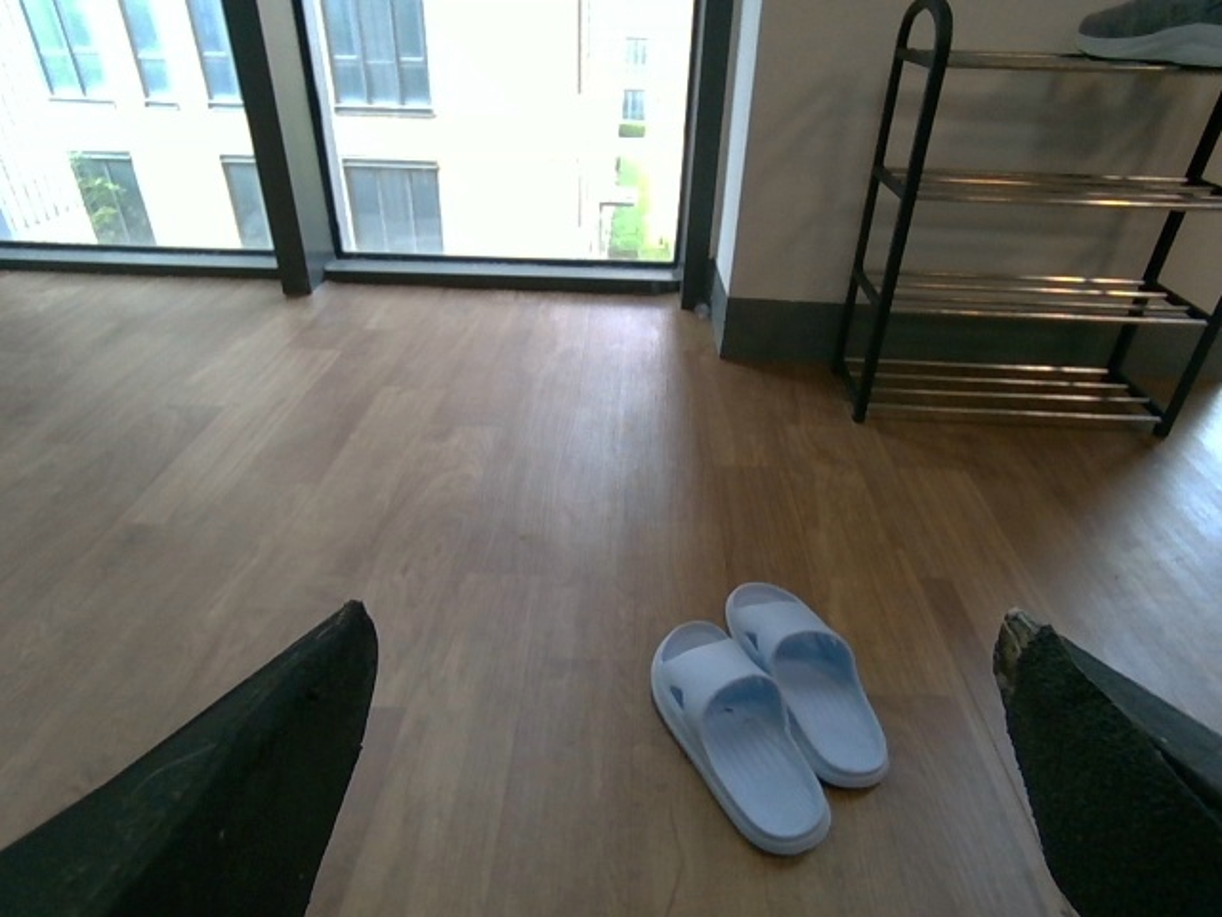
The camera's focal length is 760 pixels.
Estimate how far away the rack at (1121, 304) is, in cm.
128.2
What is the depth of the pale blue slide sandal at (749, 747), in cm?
71.6
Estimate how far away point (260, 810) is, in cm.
7.4
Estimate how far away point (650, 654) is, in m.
0.781
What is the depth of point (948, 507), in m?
1.019
